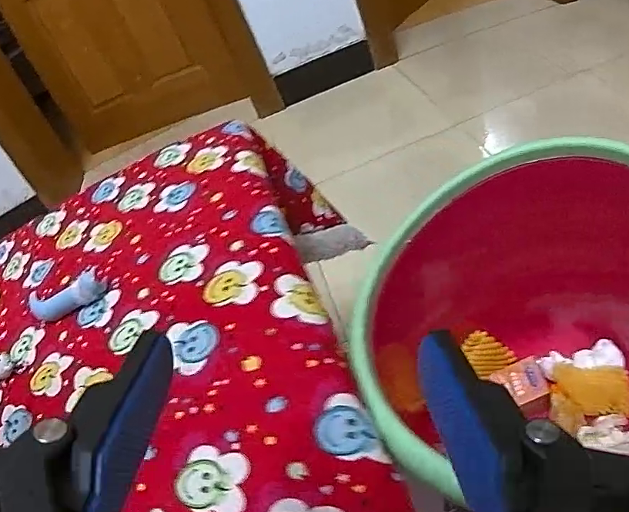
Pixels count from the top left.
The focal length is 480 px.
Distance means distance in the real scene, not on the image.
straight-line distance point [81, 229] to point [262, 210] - 191 mm
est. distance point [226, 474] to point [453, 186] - 236 mm
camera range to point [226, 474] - 203 mm
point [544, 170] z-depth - 304 mm
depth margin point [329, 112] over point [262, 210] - 1148 mm
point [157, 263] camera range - 328 mm
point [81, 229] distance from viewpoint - 398 mm
